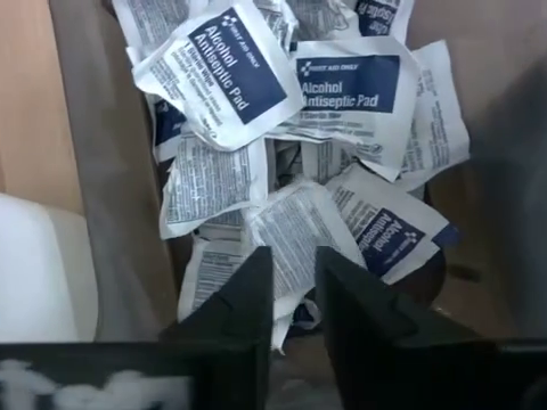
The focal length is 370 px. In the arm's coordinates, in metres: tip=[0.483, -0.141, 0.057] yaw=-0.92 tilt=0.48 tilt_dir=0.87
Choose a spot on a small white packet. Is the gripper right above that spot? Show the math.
Small white packet: pixel (218, 178)
Where the gripper would land: (302, 261)
Error right in the image ≈ -0.031 m
Error up in the image ≈ 0.031 m
Image right, in the arm's axes = (cos(yaw), sin(yaw)) = (cos(-0.92), sin(-0.92)) = (0.606, -0.796)
Image up, in the arm's axes = (-sin(yaw), cos(yaw)) = (0.796, 0.606)
Move = error right × image right + error up × image up = -0.031 × (0.606, -0.796) + 0.031 × (0.796, 0.606) = (0.006, 0.043) m
New position = tip + move = (0.483, -0.141) + (0.006, 0.043) = (0.489, -0.098) m
Length of the move = √(0.006² + 0.043²) = 0.043 m
Lined up (within 0.02 m)? 0.043 ≥ 0.02, so no
